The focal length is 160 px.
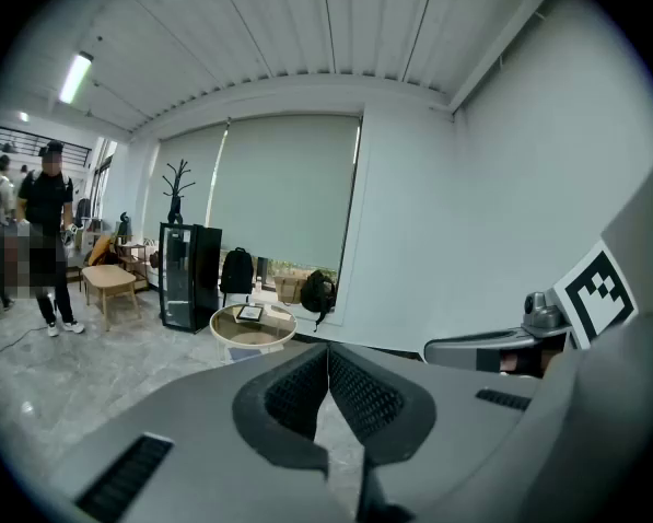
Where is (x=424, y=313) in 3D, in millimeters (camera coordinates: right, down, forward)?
(995, 525, 1486)

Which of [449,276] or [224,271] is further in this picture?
[224,271]

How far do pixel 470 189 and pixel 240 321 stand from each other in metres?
2.456

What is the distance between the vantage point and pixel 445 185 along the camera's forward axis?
1.385 m

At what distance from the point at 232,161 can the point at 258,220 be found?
97.1 cm

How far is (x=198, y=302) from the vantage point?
1419mm

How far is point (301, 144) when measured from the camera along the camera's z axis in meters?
1.740

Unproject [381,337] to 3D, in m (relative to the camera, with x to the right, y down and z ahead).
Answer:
(0.557, 0.777, 1.552)

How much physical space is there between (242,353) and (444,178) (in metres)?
2.336

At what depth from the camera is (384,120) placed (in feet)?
4.619

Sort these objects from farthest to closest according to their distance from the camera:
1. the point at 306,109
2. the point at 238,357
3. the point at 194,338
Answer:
1. the point at 306,109
2. the point at 194,338
3. the point at 238,357

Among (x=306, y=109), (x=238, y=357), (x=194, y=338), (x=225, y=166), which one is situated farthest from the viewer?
(x=225, y=166)

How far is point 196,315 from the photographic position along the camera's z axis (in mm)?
1390

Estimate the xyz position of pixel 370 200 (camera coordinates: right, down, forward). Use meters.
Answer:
(0.413, -0.577, 1.489)

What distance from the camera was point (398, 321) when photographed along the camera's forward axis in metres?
1.522

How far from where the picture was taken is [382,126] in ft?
4.648

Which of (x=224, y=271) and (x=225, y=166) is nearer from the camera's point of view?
(x=224, y=271)

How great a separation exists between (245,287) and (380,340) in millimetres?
1548

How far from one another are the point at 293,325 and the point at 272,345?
27.1 centimetres

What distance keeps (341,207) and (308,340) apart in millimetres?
1479

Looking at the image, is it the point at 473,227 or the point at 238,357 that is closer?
the point at 238,357

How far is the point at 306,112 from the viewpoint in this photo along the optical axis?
167.3 centimetres

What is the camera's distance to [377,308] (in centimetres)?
153.9
